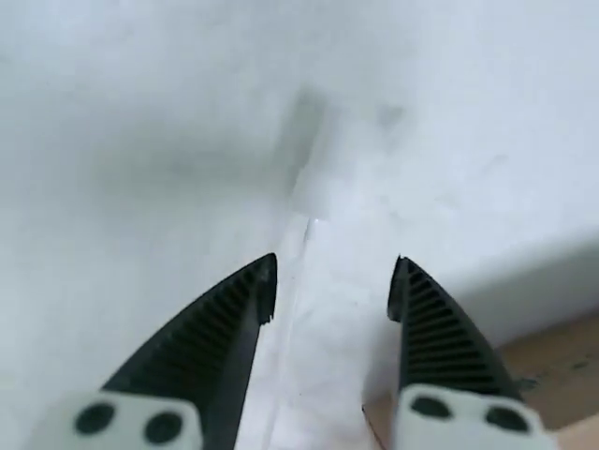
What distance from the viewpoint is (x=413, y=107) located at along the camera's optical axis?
0.172m

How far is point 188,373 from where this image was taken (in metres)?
0.088

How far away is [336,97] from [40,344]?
146mm

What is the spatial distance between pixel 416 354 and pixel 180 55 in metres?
0.130

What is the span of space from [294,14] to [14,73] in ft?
0.332

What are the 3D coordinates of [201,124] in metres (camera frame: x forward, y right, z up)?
(0.158, -0.040, 0.038)

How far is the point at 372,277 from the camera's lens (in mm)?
177

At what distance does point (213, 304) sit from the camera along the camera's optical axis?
10.9 centimetres

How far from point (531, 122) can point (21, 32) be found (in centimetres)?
20.1

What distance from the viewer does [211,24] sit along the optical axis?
15.5 cm

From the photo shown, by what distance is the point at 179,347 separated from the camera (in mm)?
94

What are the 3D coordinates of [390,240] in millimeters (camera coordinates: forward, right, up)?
(177, 35, -6)

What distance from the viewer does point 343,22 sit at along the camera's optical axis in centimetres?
16.3

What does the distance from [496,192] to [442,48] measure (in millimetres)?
65

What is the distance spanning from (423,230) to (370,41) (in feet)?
0.259

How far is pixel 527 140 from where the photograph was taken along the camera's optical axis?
185 mm

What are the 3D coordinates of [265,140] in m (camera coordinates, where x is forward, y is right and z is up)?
(0.163, -0.016, 0.033)

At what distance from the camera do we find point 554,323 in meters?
0.197
